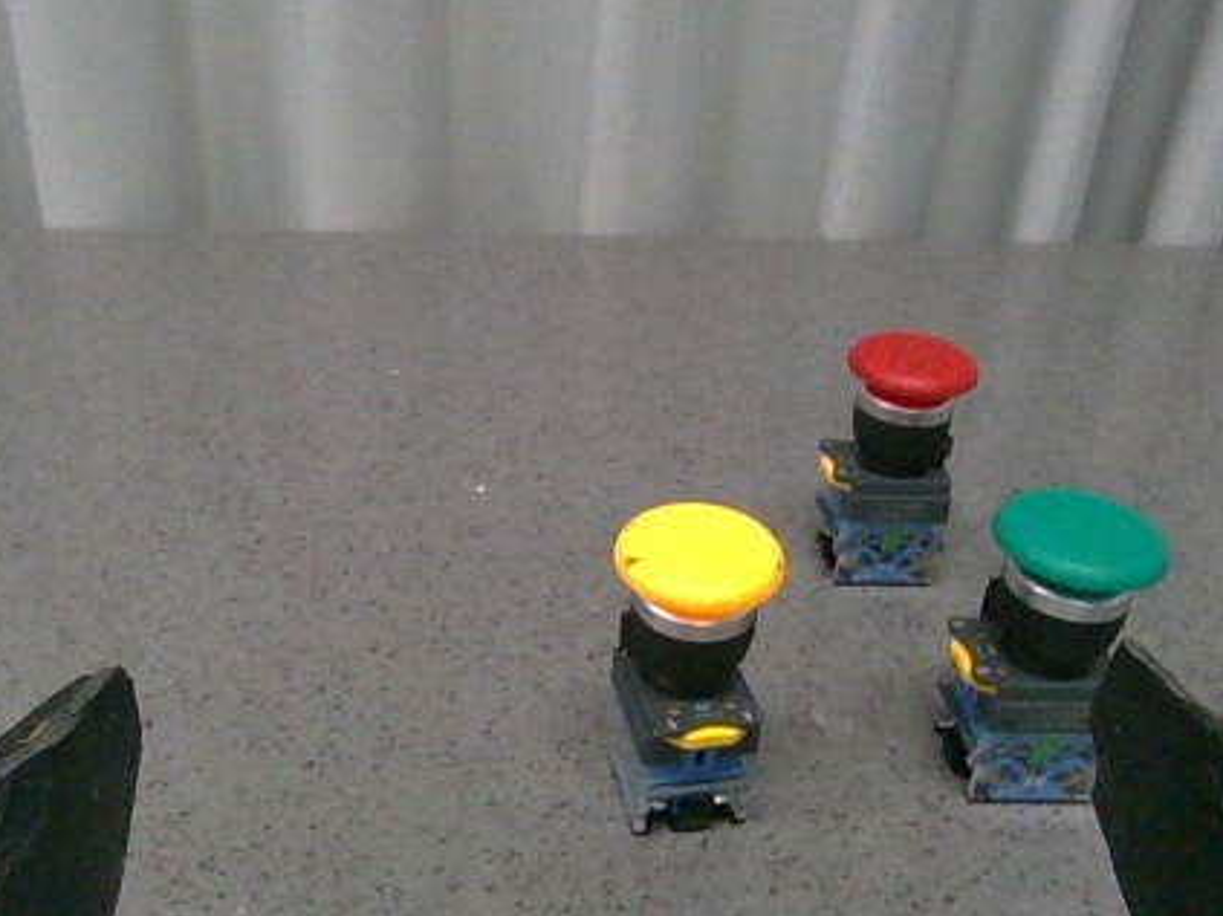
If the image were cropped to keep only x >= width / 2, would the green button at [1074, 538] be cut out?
no
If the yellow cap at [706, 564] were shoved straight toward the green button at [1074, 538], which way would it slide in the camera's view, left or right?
right
